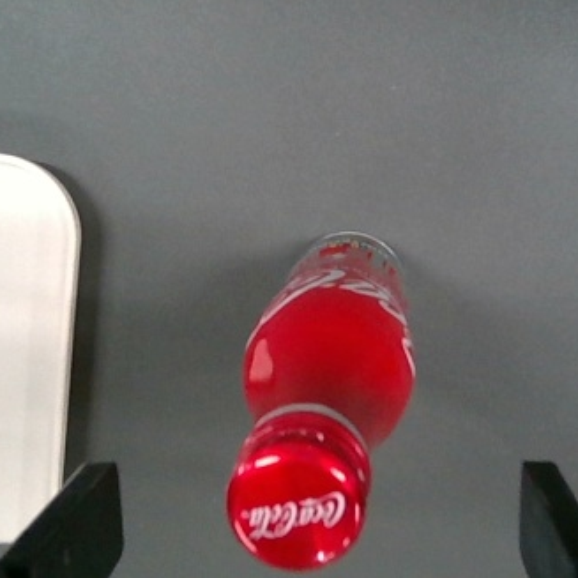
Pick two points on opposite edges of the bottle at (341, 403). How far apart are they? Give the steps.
Physical size ≈ 4.5 cm
Edge pixels: (244, 391), (403, 411)
Apparent size = √((403 − 244)² + (411 − 391)²) = 160 px
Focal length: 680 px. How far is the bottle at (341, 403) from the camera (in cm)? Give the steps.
Depth = focal length × physical size ÷ apparent size = 680 × 4.5 ÷ 160 = 19.1 cm
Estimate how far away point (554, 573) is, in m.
0.109
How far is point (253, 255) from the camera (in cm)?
31.4
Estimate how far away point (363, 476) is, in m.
0.137
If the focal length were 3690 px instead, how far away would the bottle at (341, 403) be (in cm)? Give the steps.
Depth = focal length × physical size ÷ apparent size = 3690 × 4.5 ÷ 160 = 103.8 cm
